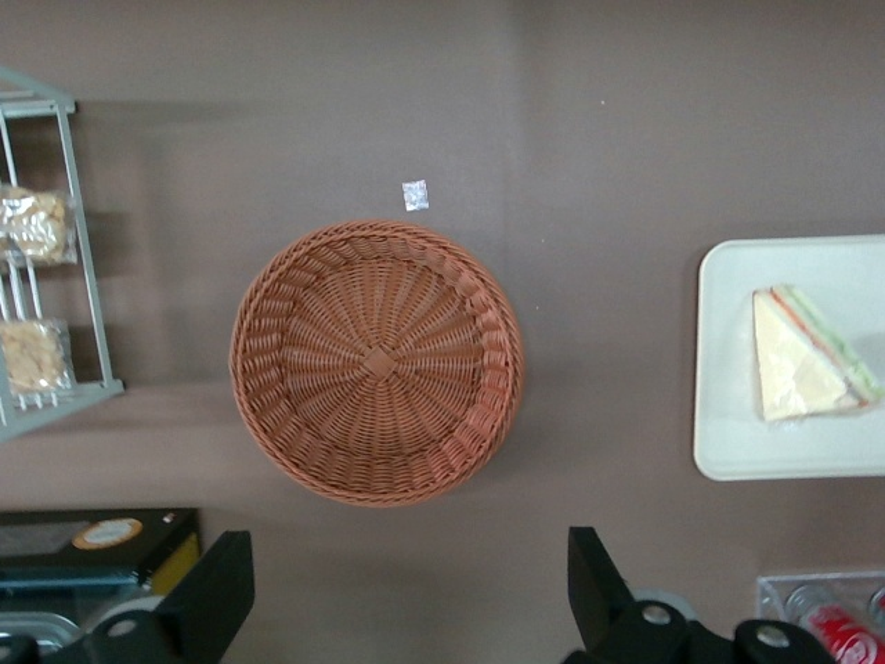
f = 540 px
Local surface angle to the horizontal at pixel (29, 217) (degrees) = 7
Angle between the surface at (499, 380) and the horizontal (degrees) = 57
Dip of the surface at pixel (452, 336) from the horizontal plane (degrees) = 1
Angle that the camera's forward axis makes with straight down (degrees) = 7
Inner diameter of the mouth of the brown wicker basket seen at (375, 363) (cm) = 27.4
